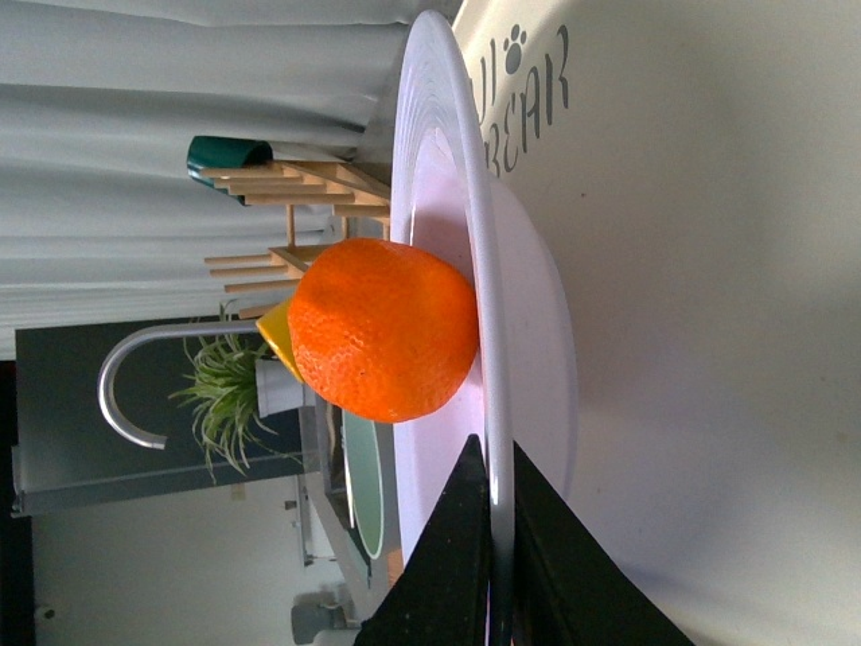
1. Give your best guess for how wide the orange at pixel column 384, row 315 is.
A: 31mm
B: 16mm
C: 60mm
C
